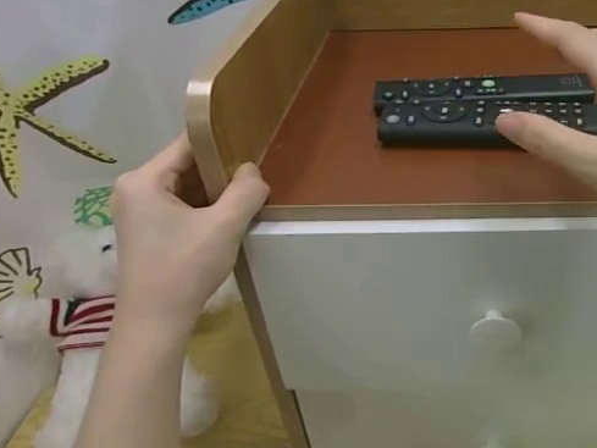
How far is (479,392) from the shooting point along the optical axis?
43.7 centimetres

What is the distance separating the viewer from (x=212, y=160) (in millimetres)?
351

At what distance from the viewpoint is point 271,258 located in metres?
0.376

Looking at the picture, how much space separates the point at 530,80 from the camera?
16.54 inches

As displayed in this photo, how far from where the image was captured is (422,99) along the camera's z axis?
41.3 centimetres

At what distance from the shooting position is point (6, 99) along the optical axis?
2.272 feet

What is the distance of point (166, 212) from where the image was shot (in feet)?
1.134
